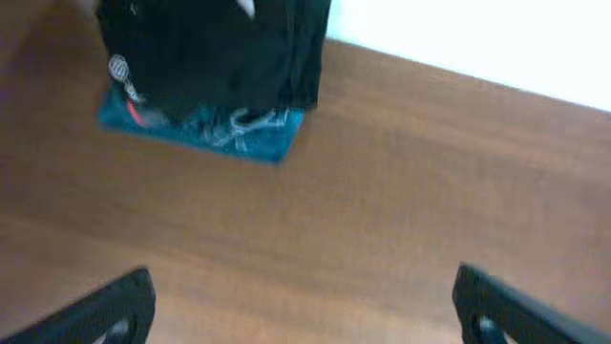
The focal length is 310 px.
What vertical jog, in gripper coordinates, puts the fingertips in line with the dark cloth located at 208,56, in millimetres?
up 36 mm

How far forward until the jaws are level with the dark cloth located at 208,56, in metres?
approx. 0.30 m

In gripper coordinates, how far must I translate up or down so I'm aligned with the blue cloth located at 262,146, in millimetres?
down 91 mm

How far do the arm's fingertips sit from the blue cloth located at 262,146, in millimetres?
approx. 365 mm

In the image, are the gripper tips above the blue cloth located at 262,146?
no

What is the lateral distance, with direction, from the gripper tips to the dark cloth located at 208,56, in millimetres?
left 111 mm

